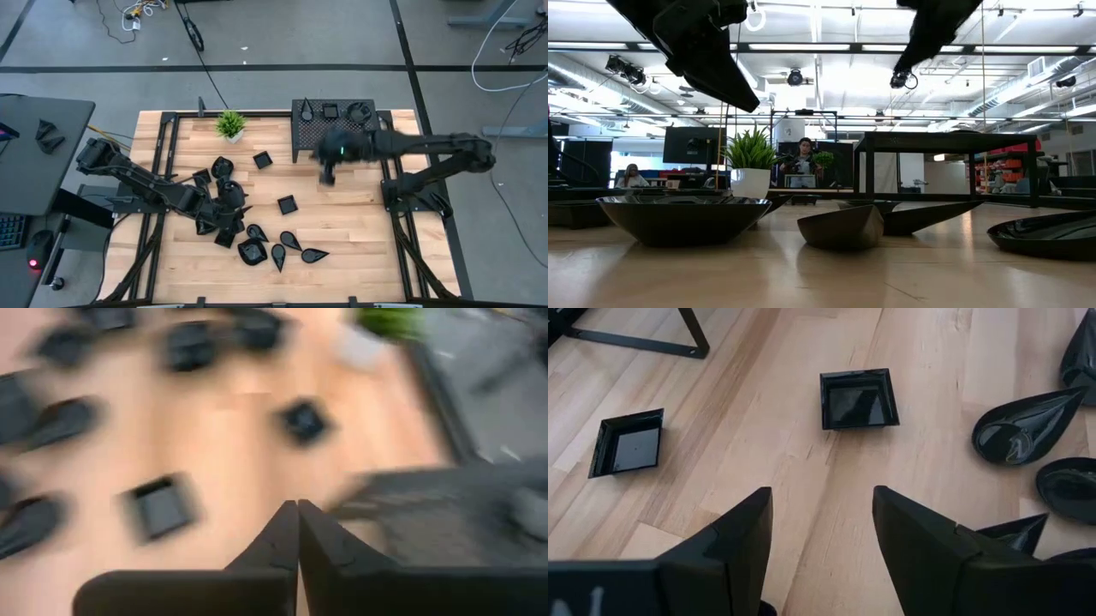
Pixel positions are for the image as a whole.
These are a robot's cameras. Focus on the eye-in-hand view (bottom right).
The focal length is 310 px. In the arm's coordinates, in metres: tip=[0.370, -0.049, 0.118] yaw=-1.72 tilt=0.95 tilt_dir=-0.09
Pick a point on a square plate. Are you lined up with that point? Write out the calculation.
Square plate: pixel (859, 400)
Spot straight below the gripper: (828, 575)
Error right in the image ≈ 0.036 m
Error up in the image ≈ 0.144 m
Image right, in the arm's axes = (cos(yaw), sin(yaw)) = (cos(-1.72), sin(-1.72)) = (-0.149, -0.989)
Image up, in the arm's axes = (-sin(yaw), cos(yaw)) = (0.989, -0.149)
Move = error right × image right + error up × image up = 0.036 × (-0.149, -0.989) + 0.144 × (0.989, -0.149) = (0.137, -0.057) m
New position = tip + move = (0.370, -0.049) + (0.137, -0.057) = (0.507, -0.106) m
Length of the move = √(0.137² + (-0.057)²) = 0.148 m
Lined up (within 0.02 m)? 0.148 ≥ 0.02, so no
